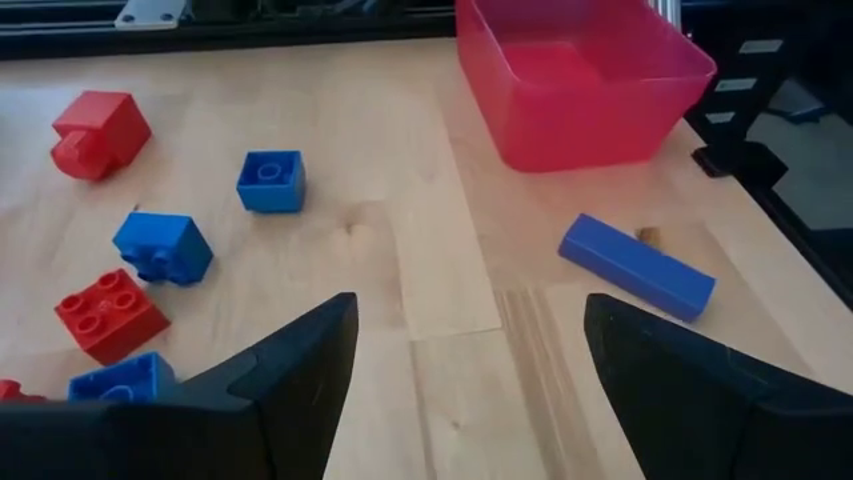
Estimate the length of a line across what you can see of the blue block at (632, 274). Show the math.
Actual span ~ 2.7 cm
Edge pixels: (625, 290), (647, 246)
Apparent span = sqrt((647 - 625)**2 + (290 - 246)**2) = 49 px
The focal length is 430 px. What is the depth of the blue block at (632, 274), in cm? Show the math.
Depth = focal length * actual span / apparent span = 430 * 2.7 / 49 = 23.7 cm
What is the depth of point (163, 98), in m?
0.33
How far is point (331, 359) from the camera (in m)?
0.09
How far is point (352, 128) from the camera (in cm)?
31.3
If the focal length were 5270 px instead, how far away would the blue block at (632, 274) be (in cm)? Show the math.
Depth = focal length * actual span / apparent span = 5270 * 2.7 / 49 = 290.4 cm
